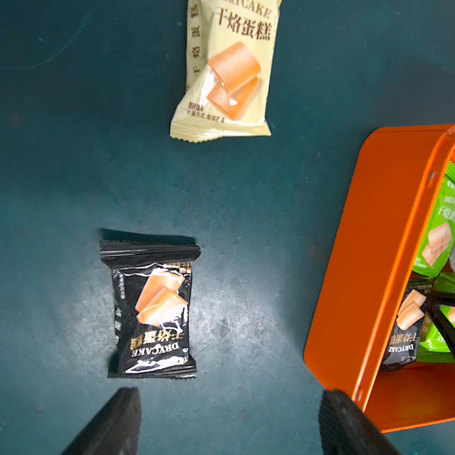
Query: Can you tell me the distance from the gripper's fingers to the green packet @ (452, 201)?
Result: The green packet @ (452, 201) is 220 millimeters away.
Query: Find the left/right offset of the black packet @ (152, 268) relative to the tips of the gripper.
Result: Roughly 42 millimeters to the left.
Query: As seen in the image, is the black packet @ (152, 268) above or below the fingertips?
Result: The black packet @ (152, 268) appears above the fingertips in the image.
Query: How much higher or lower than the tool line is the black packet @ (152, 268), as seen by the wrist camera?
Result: Should be 5 millimeters up.
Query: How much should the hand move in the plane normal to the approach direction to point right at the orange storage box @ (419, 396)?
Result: You'd move 150 millimeters to the right and 122 millimeters down.
